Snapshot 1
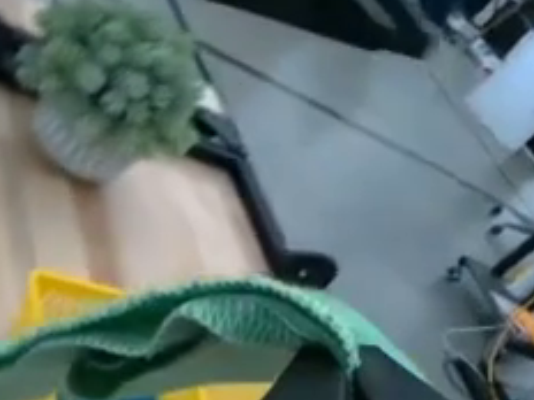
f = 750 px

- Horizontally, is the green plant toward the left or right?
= left
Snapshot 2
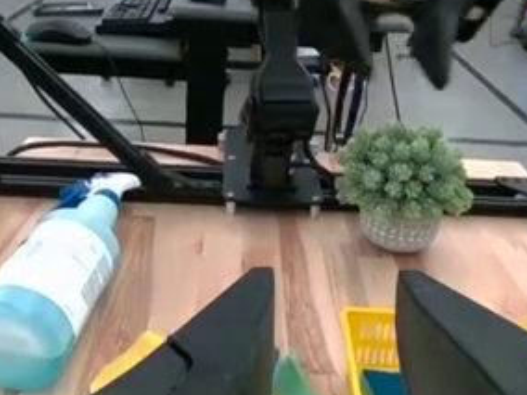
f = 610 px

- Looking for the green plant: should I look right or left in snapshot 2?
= right
